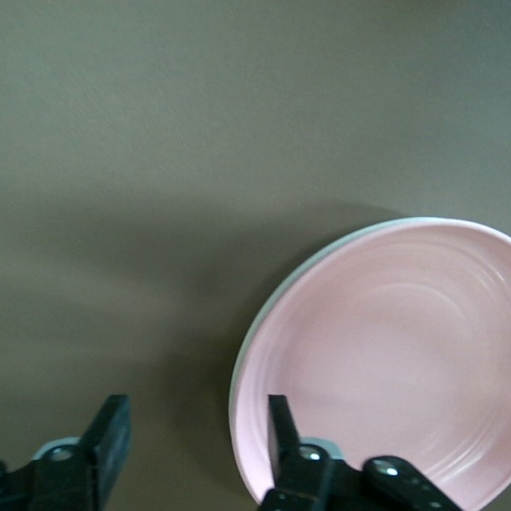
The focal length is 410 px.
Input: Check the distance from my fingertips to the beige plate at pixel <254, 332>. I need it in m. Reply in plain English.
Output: The separation between the fingertips and the beige plate at pixel <254, 332> measures 0.060 m.
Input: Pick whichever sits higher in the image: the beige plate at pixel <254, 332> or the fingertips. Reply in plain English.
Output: In the image, the beige plate at pixel <254, 332> appears higher than the fingertips.
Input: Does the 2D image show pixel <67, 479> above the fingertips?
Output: No.
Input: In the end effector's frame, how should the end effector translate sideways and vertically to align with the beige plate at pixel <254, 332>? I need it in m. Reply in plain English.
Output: The sideways and vertical offset from the gripper's axis to the beige plate at pixel <254, 332> is 0.027 m right and 0.021 m up.
